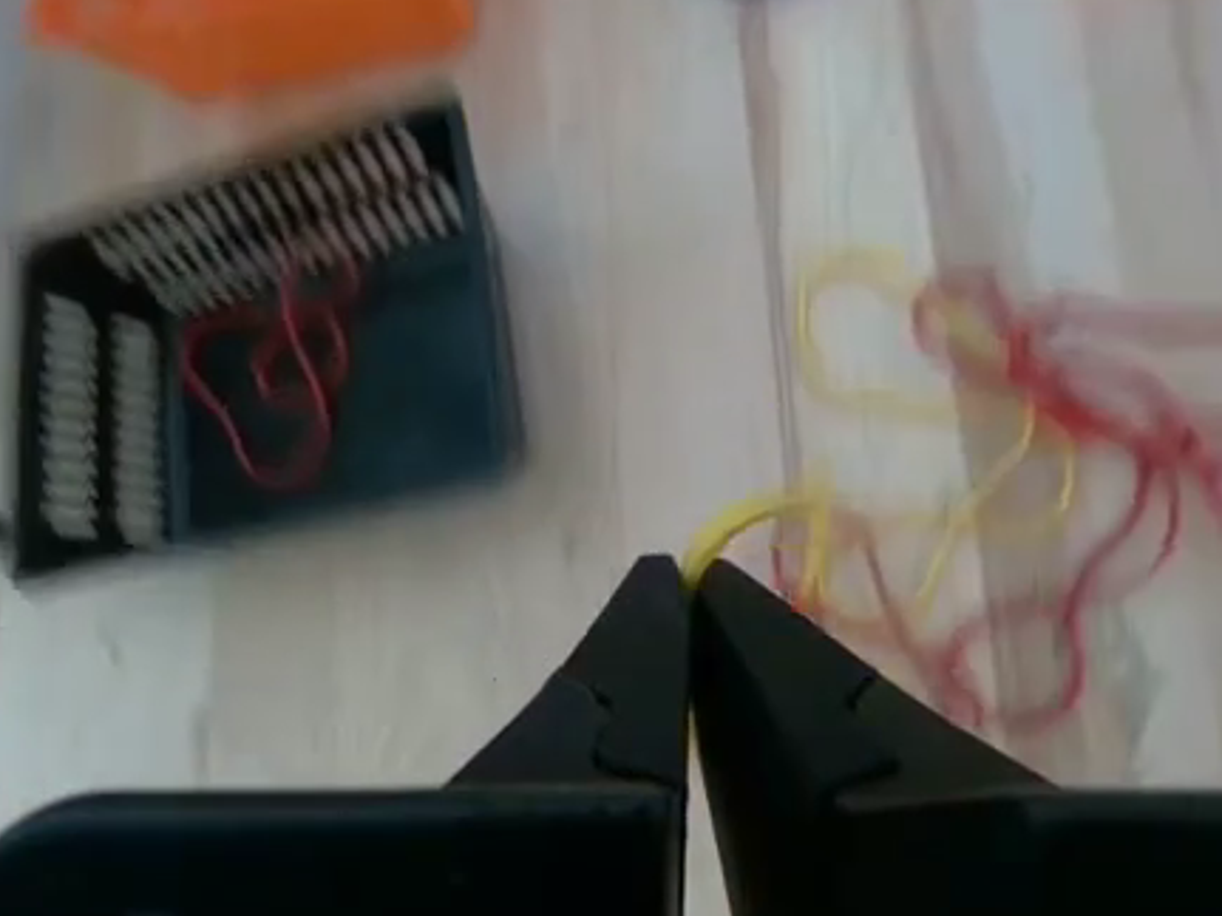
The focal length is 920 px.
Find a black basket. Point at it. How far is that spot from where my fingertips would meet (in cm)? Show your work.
Where the fingertips would meet: at (679, 589), depth ≈ 11.0 cm
Black basket: at (154, 287), depth ≈ 31.0 cm
Forward = object depth - fingertip depth = 31.0 - 11.0 = 20.0 cm
Right of the fingertips ≈ -15.9 cm
Down from the fingertips ≈ -6.7 cm
Distance = √(forward² + right² + down²) = √(20.0² + (-15.9)² + (-6.7)²) = 26.4 cm
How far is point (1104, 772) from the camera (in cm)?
21.8
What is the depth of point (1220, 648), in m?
0.217
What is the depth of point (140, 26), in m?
0.297
